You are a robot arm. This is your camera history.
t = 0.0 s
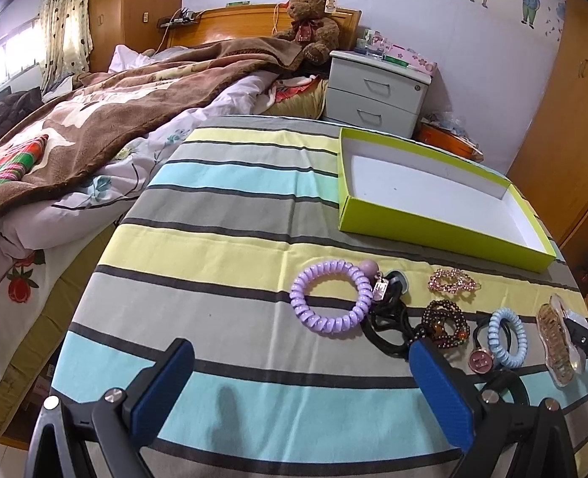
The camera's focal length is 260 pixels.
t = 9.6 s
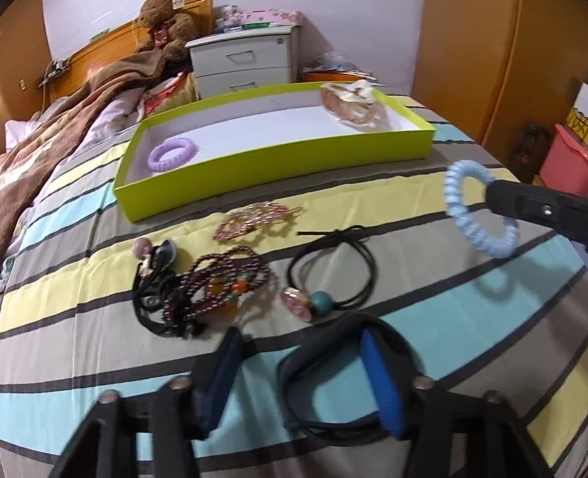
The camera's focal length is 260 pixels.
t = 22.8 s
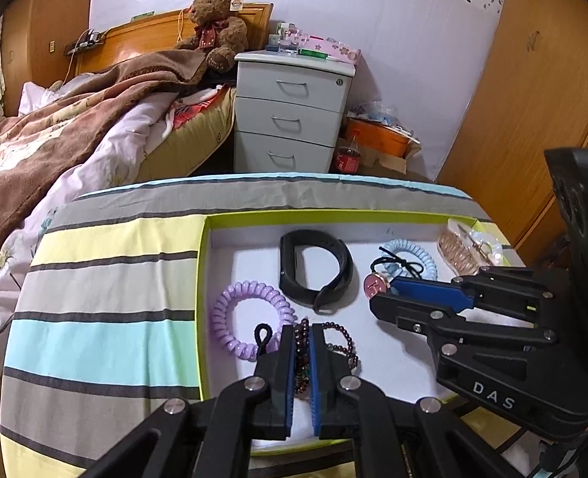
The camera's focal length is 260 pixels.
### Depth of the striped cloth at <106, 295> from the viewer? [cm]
15.2 cm.

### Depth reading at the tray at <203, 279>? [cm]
14.8 cm.

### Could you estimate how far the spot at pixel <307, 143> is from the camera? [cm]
91.5 cm.

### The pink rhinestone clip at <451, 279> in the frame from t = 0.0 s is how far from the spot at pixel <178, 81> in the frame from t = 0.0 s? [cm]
104.3 cm.

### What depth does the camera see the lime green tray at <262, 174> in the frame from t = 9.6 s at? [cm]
18.8 cm.

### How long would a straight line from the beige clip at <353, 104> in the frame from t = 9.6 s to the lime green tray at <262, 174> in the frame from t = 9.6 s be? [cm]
12.9 cm.

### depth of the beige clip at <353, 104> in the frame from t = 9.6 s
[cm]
23.3 cm.

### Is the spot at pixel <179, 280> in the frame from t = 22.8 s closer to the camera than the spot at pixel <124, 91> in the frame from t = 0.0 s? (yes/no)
Yes.

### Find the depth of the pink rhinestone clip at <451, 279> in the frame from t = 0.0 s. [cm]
18.7 cm.

